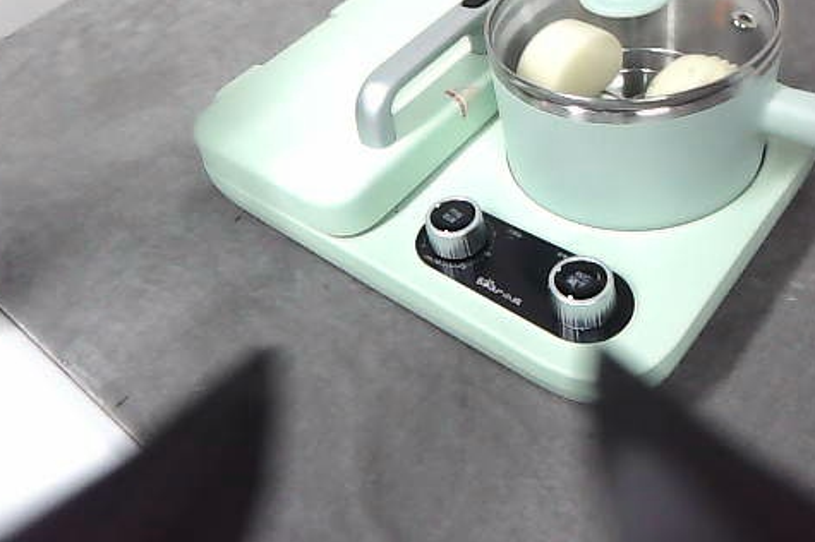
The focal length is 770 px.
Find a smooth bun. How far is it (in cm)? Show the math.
Position in the image: (568, 54)
Opposite edges: (529, 41), (614, 73)
Apparent size = √((614 - 529)² + (73 - 41)²) = 91 px
True size ≈ 5.5 cm
Distance from the camera = focal length · true size / apparent size = 770 · 5.5 / 91 = 46.5 cm
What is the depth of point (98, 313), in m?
0.540
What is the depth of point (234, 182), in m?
0.520
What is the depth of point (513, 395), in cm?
43.1
